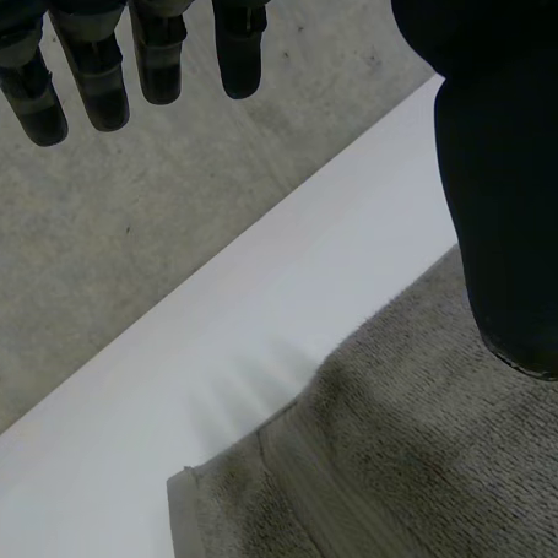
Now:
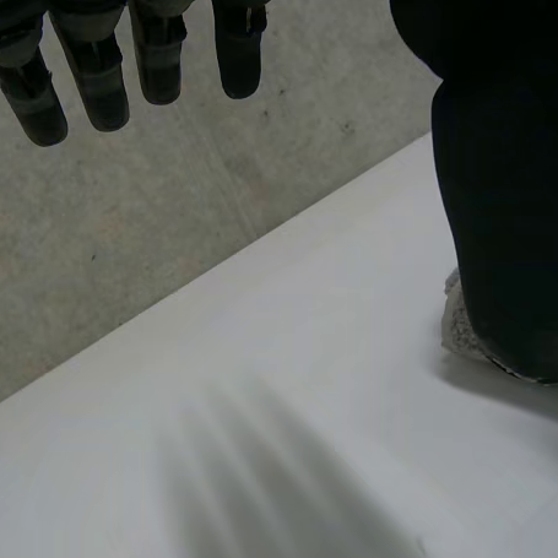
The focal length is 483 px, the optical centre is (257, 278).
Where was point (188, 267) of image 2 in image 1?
[225, 229]
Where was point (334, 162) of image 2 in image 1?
[362, 99]
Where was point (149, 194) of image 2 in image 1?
[175, 157]
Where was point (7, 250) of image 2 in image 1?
[41, 233]
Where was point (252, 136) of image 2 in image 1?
[274, 82]
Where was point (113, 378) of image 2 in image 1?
[169, 348]
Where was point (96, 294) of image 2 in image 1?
[135, 268]
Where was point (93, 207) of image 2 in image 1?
[121, 178]
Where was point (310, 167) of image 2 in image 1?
[339, 107]
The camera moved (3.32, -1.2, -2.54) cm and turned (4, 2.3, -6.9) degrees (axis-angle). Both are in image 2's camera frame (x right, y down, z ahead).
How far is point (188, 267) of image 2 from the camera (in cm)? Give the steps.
In image 1: (225, 229)
Lens distortion: small
With the camera's turn undone = (225, 229) rotated by (-4, -2.3, 6.9) degrees = (210, 258)
Parallax in x = 210 - 188 = 22 px
Pixels from centre = 210 - 257 = -47 px
Depth = (focal length * move right - pixels from centre * move ahead) / parallax = (483 * 3.32 - (-47) * (-2.54)) / 22 = (1603.56 - 119.38) / 22 = 1484.18 / 22 = 67.5 cm
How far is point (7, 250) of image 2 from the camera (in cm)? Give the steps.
In image 1: (41, 233)
Lens distortion: small
With the camera's turn undone = (41, 233) rotated by (-4, -2.3, 6.9) degrees = (24, 239)
Parallax in x = 24 - 7 = 17 px
Pixels from centre = 24 - 257 = -233 px
Depth = (focal length * move right - pixels from centre * move ahead) / parallax = (483 * 3.32 - (-233) * (-2.54)) / 17 = (1603.56 - 591.82) / 17 = 1011.74 / 17 = 59.5 cm
